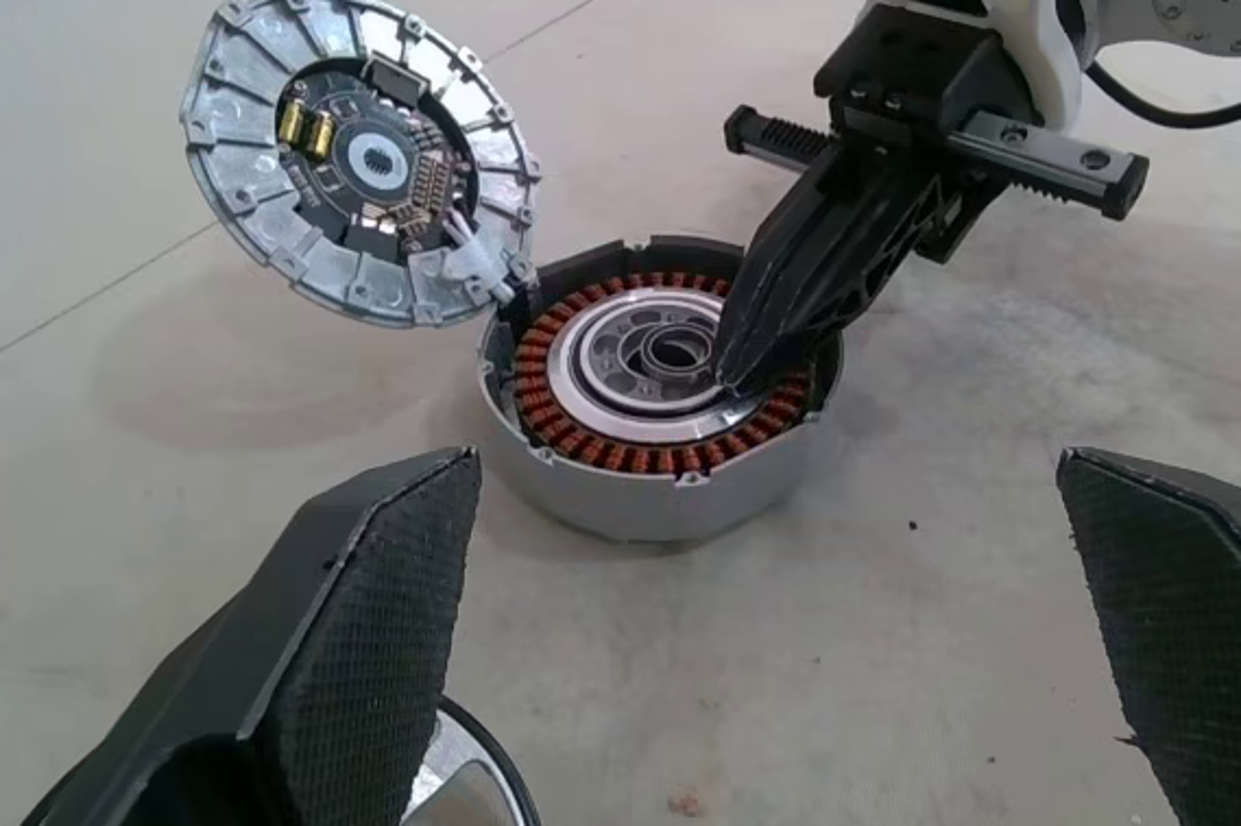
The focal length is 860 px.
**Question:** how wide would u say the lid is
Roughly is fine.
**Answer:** 9 cm

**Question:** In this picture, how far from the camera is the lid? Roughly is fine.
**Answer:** 21 cm

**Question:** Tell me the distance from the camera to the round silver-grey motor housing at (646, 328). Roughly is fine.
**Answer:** 23 cm

